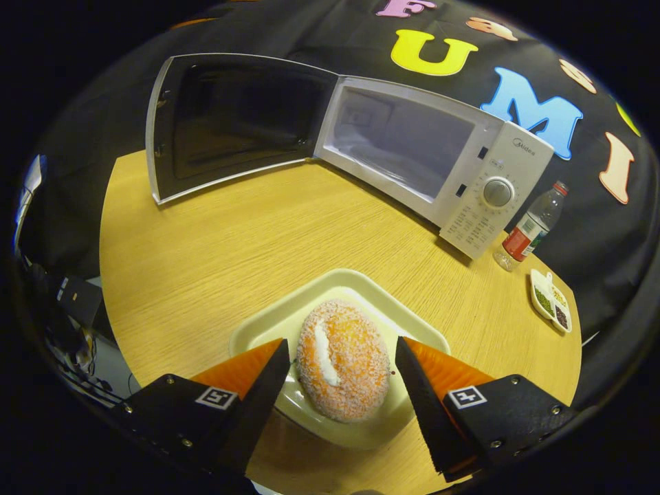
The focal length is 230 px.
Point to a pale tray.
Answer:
[275,330]

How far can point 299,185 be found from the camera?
35.2cm

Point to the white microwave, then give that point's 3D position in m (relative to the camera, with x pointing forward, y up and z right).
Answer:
(430,158), at (0.304, 0.166, 0.160)

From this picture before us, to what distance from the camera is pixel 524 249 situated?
29.4 centimetres

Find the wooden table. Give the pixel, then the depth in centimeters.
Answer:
[231, 234], 23.4 centimeters

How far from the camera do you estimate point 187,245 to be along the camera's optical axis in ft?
0.67

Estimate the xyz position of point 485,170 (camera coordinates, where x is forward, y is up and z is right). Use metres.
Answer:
(0.224, 0.120, 0.206)

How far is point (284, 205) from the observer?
29.9 cm

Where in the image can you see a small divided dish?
[551,306]

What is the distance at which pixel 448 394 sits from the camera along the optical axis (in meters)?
0.06

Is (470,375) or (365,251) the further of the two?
(365,251)

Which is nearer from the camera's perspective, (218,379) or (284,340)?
(218,379)

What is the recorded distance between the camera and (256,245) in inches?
9.13

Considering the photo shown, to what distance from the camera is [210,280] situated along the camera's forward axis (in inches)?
7.24

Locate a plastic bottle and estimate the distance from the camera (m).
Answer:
(531, 227), 0.271 m

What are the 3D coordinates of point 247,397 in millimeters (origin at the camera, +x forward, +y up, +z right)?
(70, -73, -37)

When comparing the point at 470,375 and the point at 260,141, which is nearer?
the point at 470,375

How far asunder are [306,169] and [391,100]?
0.22m

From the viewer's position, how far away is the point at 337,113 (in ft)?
1.16

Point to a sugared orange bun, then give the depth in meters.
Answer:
(341, 361), 0.121 meters

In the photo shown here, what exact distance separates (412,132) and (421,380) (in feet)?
1.23

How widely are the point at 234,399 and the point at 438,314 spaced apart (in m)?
0.22

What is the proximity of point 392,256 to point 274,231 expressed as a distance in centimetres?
15.2
